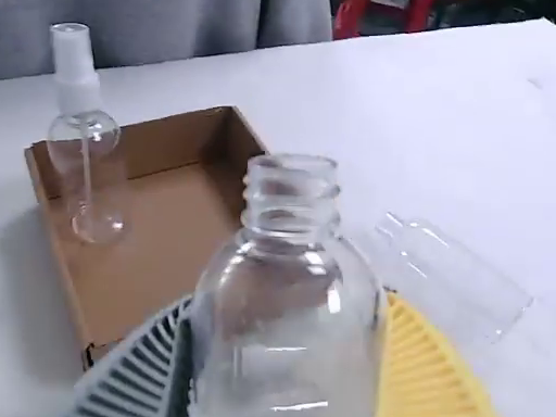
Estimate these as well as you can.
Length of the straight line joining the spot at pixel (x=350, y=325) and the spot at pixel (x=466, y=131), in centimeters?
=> approx 39.8 cm
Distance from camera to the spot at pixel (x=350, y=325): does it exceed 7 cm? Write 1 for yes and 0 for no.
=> 1
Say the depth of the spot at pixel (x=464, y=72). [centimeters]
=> Somewhere near 54.2 cm.
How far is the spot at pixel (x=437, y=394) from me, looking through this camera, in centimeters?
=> Approximately 11.0 cm.
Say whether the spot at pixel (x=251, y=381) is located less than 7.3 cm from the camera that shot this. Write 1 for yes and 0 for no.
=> 0
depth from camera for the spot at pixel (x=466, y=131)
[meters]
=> Close to 0.473 m.
